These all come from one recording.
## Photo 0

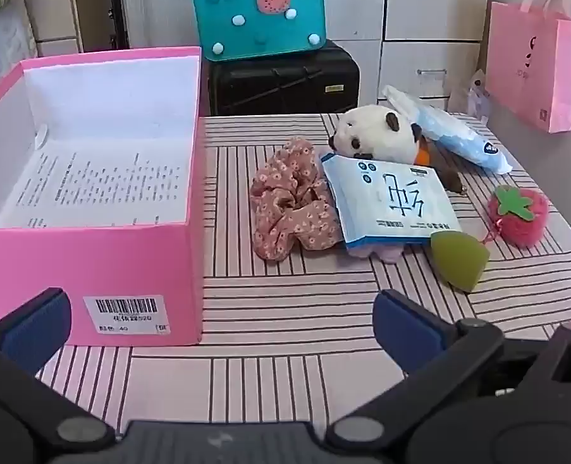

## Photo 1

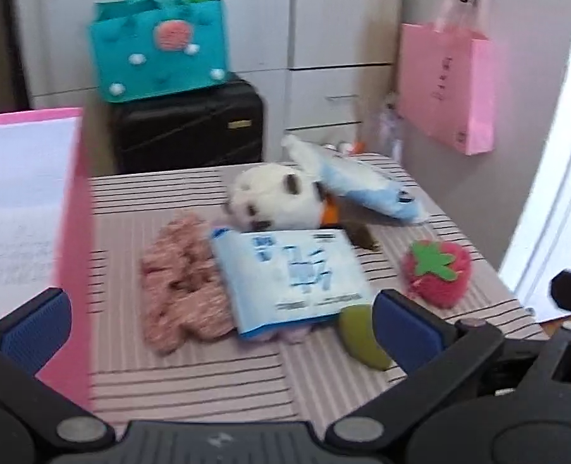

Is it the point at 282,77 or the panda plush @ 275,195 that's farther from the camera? The point at 282,77.
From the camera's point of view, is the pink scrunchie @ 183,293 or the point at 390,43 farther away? The point at 390,43.
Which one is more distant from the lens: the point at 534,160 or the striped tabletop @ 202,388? The point at 534,160.
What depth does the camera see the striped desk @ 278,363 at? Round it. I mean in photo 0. About 31 centimetres.
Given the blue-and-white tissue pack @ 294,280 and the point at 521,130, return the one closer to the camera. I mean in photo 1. The blue-and-white tissue pack @ 294,280.
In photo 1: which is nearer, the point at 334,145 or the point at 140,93 The point at 140,93.
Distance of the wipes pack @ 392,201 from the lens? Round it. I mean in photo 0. About 37 centimetres.
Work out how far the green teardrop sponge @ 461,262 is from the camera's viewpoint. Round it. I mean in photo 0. About 35 centimetres.
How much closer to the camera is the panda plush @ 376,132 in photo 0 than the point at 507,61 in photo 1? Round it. 49 centimetres.
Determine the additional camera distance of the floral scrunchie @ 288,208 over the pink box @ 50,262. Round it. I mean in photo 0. About 15 centimetres.
